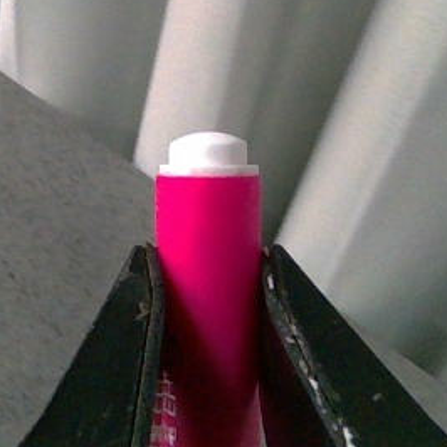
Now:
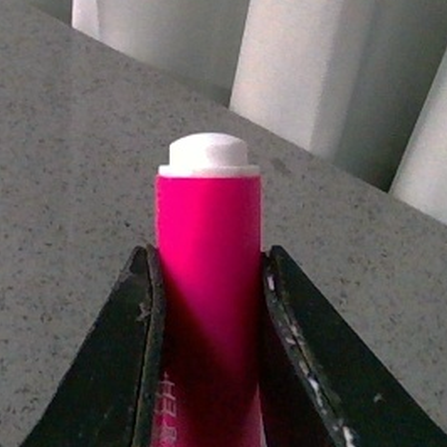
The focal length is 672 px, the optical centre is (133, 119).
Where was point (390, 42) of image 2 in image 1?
[274, 118]
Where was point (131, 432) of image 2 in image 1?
on the gripper
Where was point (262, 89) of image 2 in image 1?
[158, 149]
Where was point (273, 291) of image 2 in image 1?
on the gripper
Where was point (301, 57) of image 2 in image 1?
[190, 126]
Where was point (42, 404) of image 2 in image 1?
out of view
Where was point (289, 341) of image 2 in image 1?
on the gripper
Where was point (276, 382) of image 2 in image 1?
on the gripper
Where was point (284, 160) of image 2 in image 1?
hidden
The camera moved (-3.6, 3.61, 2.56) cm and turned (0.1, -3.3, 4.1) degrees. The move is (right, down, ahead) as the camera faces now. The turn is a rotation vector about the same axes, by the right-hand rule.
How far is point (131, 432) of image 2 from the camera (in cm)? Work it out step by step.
Same point in image 1: it moves with the camera, so can't triangulate
Estimated depth ≈ 6.3 cm
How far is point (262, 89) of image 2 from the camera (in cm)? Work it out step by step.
Same point in image 1: (158, 149)
Lens distortion: small
Without the rotation = (158, 149) rotated by (-0.1, 3.3, -4.1) degrees = (199, 147)
Disparity in x = 199 - 262 = -63 px
Pixels from centre = 199 - 133 = 66 px
Depth = (focal length * move right - pixels from centre * move ahead) / disparity = (672 * (-3.6) - 66 * 2.56) / (-63) = (-2419.2 - 168.96) / (-63) = -2588.16 / (-63) = 41.1 cm
